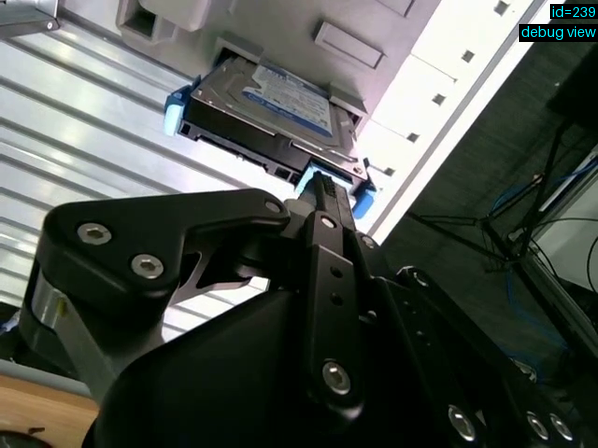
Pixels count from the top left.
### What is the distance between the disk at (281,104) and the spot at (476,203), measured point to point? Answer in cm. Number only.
124.2

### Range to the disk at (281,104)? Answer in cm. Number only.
22.8

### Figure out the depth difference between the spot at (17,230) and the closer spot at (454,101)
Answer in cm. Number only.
8.1

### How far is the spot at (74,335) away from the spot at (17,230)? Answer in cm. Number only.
42.9

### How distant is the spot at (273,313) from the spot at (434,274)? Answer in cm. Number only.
150.6

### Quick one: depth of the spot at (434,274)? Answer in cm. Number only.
147.1

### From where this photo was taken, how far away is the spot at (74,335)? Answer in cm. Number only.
7.3

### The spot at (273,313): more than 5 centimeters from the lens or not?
yes

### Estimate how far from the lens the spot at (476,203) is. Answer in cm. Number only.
129.4

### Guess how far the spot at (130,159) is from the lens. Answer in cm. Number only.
36.2

